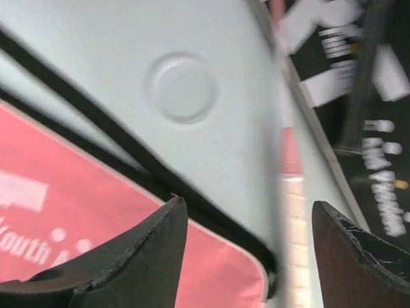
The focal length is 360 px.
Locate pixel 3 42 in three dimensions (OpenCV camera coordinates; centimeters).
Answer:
(-18.0, -10.0, 35.2)

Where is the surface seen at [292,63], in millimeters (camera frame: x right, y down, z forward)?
(88, -91, 356)

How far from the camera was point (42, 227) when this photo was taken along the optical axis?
331 millimetres

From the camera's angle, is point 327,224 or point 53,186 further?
point 53,186

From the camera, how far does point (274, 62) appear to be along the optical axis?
366 millimetres

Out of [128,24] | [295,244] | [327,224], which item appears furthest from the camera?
[128,24]

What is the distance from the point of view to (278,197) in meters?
0.361

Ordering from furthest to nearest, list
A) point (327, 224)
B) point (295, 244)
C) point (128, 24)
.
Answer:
point (128, 24) → point (295, 244) → point (327, 224)

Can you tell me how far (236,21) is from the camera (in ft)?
1.202

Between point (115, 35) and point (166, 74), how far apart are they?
60 millimetres

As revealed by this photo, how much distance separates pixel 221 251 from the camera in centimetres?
33.7

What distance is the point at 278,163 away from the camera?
1.191 ft

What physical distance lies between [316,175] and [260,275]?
11.6cm

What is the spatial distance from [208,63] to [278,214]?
167mm

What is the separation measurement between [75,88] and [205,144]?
13.1 cm

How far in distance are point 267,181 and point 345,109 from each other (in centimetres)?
10.8

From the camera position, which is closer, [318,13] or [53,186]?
[53,186]

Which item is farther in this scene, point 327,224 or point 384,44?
point 384,44

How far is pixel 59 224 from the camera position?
0.331 meters

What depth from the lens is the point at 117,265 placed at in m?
0.085

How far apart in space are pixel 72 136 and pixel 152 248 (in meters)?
0.267

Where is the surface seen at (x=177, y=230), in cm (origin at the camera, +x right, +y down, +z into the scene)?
(-1.0, 2.8, 13.6)

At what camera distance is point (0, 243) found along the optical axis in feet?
1.069
